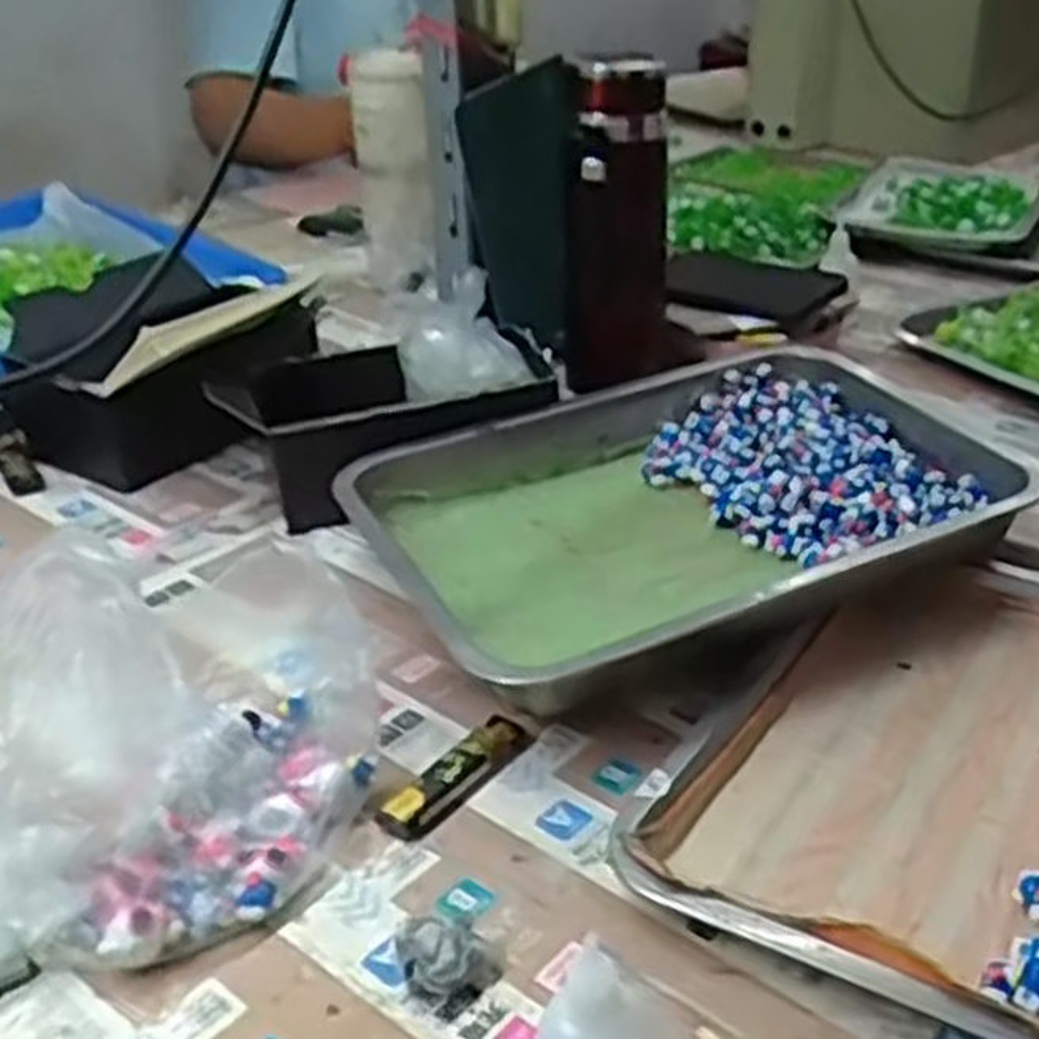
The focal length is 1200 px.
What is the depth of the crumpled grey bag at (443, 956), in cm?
44.9
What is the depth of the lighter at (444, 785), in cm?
54.2
